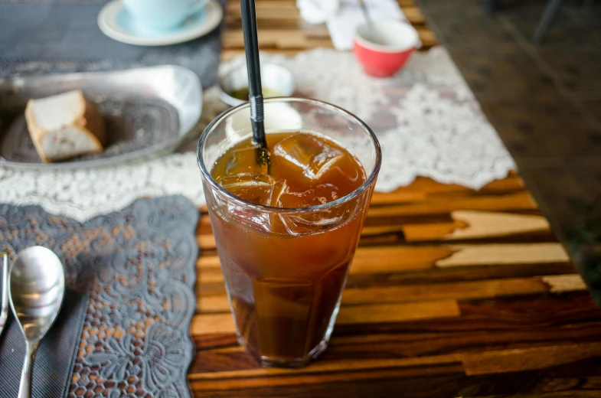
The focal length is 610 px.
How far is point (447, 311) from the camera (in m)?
0.38
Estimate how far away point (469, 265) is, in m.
0.41
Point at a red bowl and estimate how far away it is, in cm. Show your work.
Location: (384, 47)
Edges: (357, 57), (416, 33)
Size in the image = sqrt((416 - 357)**2 + (57 - 33)**2) = 64 px
True size ~ 5.9 cm
Distance from the camera = focal length * true size / size in the image = 610 * 5.9 / 64 = 56.2 cm
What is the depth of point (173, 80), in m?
0.52
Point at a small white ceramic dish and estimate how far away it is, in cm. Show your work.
Location: (270, 122)
Edges: (225, 125), (300, 115)
Size in the image = sqrt((300 - 225)**2 + (125 - 115)**2) = 76 px
True size ~ 4.4 cm
Distance from the camera = focal length * true size / size in the image = 610 * 4.4 / 76 = 35.3 cm
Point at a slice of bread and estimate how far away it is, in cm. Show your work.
Location: (65, 125)
Edges: (25, 119), (105, 132)
Size in the image = sqrt((105 - 25)**2 + (132 - 119)**2) = 81 px
True size ~ 6.1 cm
Distance from the camera = focal length * true size / size in the image = 610 * 6.1 / 81 = 45.9 cm
